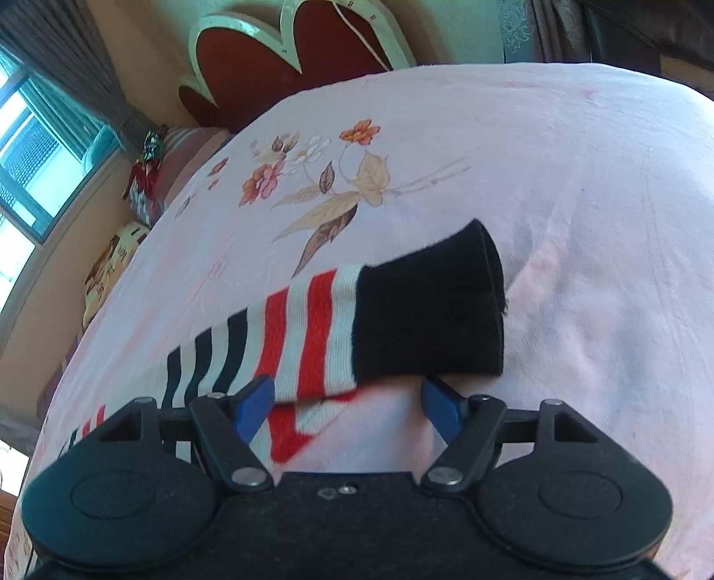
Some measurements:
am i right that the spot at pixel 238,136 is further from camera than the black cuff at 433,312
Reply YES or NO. YES.
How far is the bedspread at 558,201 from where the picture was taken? Depth: 159 mm.
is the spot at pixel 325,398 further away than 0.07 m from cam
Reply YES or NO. YES.
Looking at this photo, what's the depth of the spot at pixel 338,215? The depth is 243 mm.
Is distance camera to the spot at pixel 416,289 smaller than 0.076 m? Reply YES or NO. NO.
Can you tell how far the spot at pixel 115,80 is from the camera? Estimated at 1128 mm.
